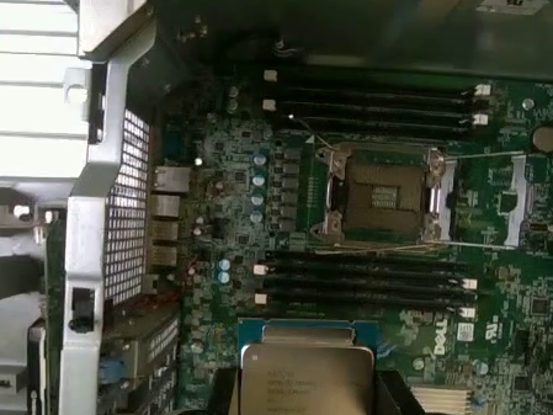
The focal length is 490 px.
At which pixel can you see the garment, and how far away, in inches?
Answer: Not visible
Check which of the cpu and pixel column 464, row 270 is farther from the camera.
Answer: Pixel column 464, row 270
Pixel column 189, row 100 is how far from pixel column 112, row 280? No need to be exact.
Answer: About 6 inches
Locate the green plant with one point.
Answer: Green plant not visible
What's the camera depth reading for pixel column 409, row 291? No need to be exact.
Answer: About 14 inches
